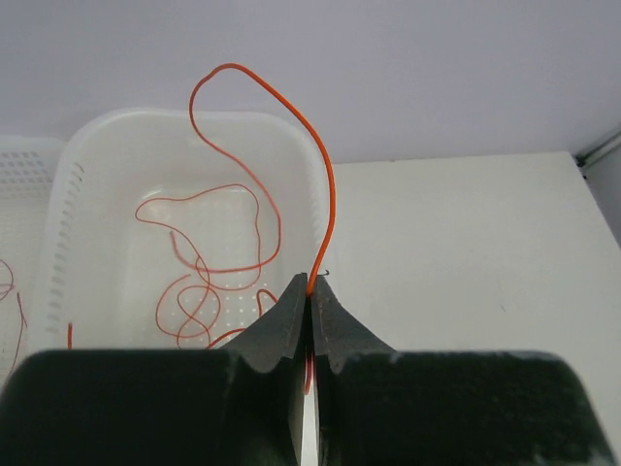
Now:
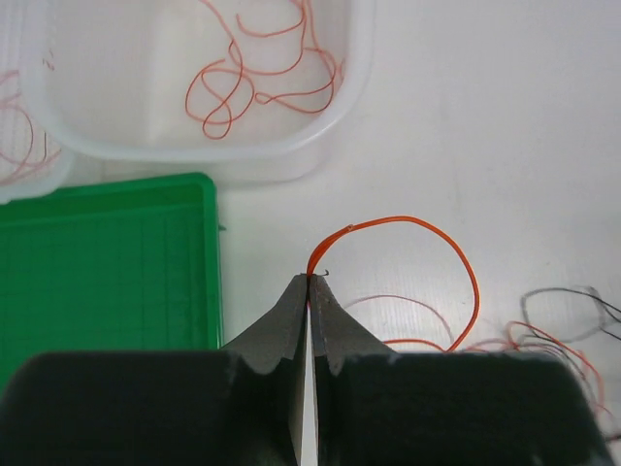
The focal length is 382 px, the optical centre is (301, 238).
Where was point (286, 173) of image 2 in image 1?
hidden
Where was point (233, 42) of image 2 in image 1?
[199, 257]
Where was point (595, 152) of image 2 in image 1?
[482, 339]
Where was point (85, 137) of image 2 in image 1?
hidden
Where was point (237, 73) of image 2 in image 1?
[203, 286]
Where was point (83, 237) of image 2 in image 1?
out of view
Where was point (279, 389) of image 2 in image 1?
on the gripper
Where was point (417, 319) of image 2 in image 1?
out of view
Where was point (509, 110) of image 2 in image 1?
[422, 309]
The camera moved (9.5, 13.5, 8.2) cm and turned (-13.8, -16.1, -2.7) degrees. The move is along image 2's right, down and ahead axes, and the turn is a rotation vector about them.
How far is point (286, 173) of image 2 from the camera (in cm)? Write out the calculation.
Match in image 1: hidden, so can't triangulate
Depth ≈ 43.0 cm
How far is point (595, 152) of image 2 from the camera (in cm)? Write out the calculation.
Match in image 1: (482, 339)
Lens distortion: too large to triangulate
Depth ≈ 40.9 cm
